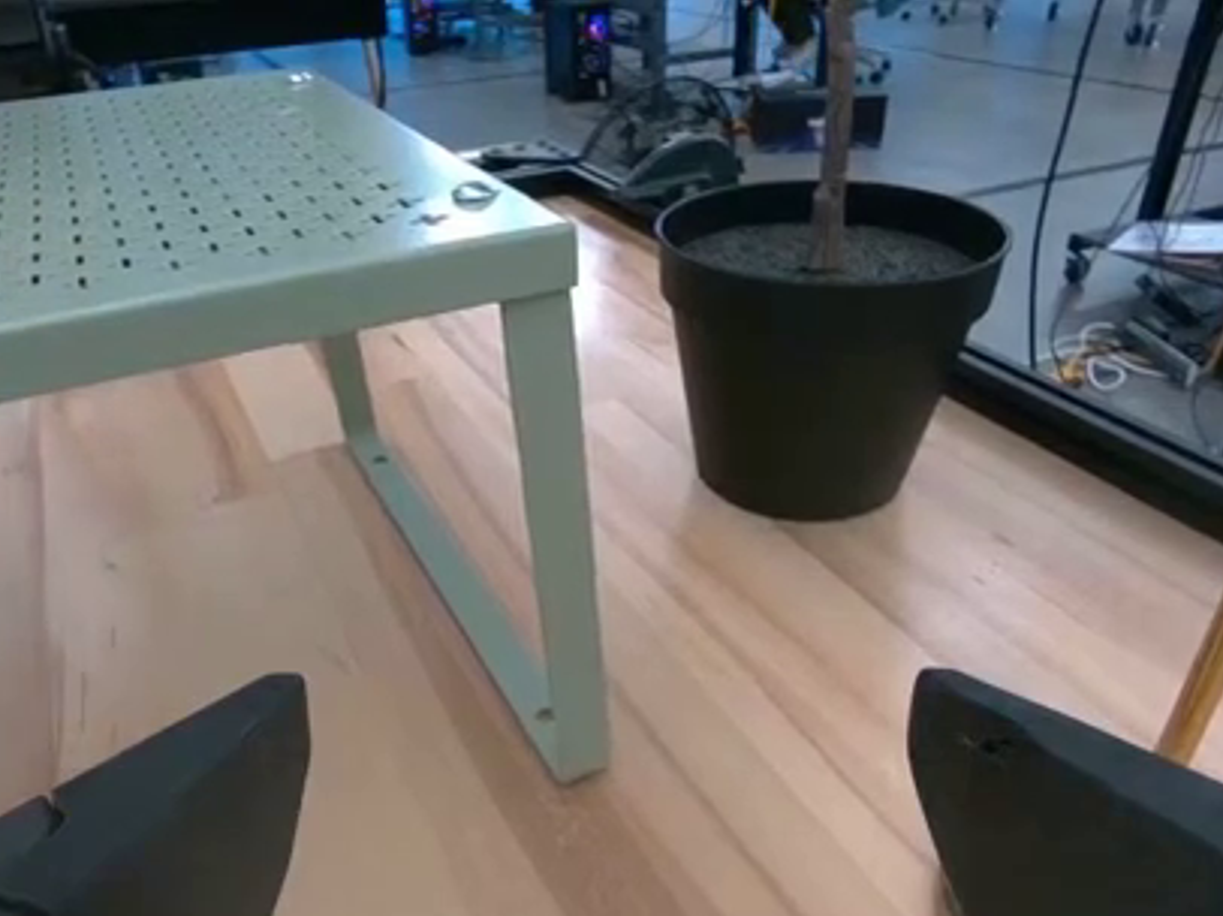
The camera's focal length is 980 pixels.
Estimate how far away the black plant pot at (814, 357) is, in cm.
32.5
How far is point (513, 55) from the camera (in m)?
5.369
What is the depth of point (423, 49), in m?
5.525
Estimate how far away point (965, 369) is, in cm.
42.9
